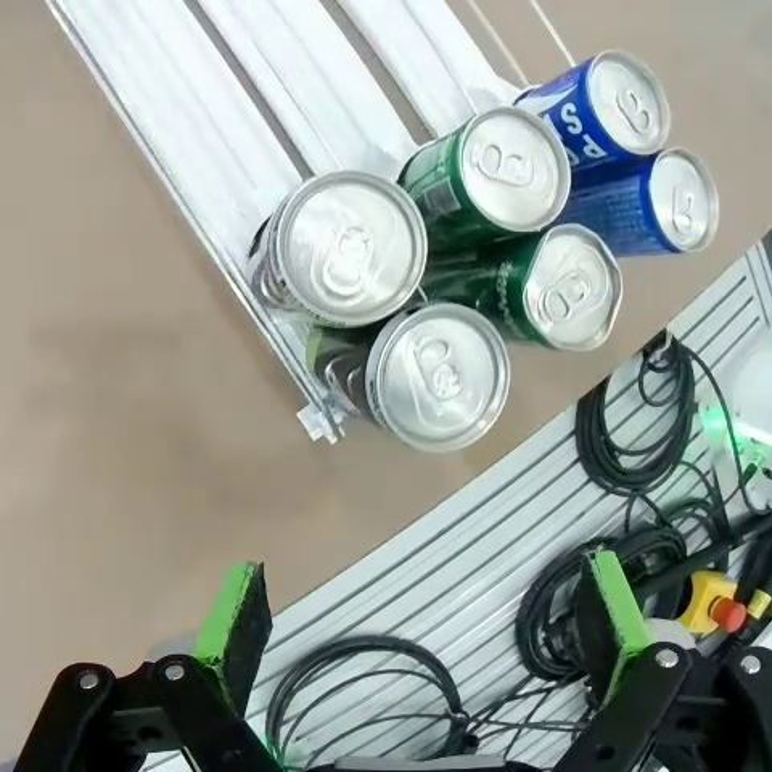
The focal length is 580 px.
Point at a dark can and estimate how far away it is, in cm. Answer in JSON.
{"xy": [550, 288], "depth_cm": 21.8}
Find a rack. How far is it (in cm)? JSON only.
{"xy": [164, 60], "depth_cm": 29.4}
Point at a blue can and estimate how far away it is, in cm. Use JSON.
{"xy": [661, 209], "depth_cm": 22.7}
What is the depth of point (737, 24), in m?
0.388
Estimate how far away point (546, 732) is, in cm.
62.7
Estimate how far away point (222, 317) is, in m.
0.333
